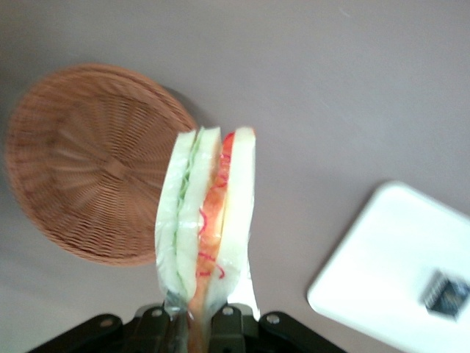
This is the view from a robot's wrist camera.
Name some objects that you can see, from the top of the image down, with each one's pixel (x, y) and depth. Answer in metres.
1. brown wicker basket: [89, 148], 0.429 m
2. white tray: [374, 283], 0.490 m

